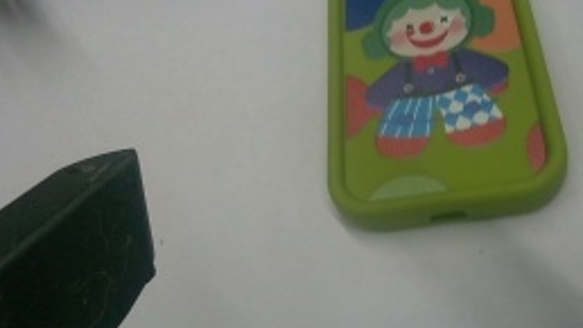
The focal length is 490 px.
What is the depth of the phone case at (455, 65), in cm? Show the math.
Actual size ≈ 7.5 cm
Edge pixels: (331, 65), (545, 65)
Apparent size = 545 − 331 = 214 px
Depth = focal length × actual size ÷ apparent size = 490 × 7.5 ÷ 214 = 17.2 cm
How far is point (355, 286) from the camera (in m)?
0.157
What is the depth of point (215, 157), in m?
0.197
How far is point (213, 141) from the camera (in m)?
0.201
